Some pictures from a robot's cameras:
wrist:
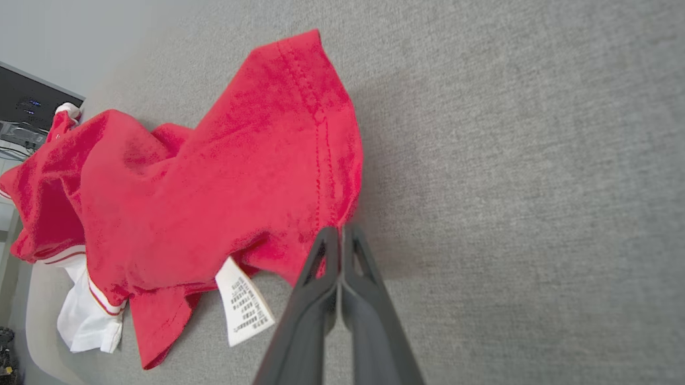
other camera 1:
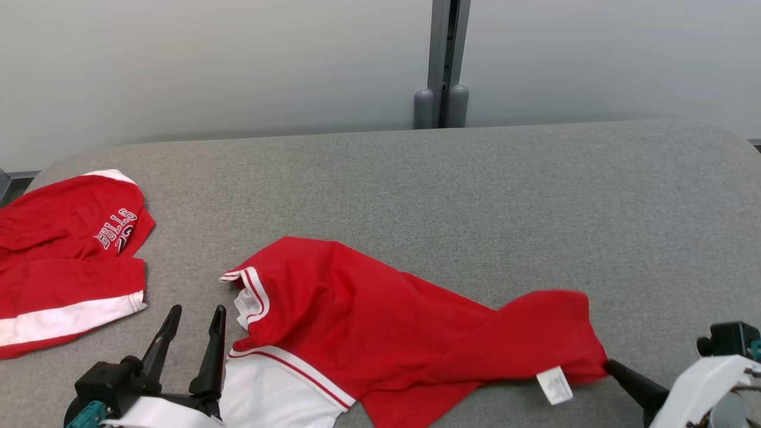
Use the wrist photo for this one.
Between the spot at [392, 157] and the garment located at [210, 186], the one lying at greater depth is the garment located at [210, 186].
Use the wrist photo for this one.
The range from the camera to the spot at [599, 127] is 11.1 cm.
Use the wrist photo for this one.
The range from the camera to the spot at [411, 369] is 5.7 cm.
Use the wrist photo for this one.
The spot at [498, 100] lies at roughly 13.2 cm from the camera.
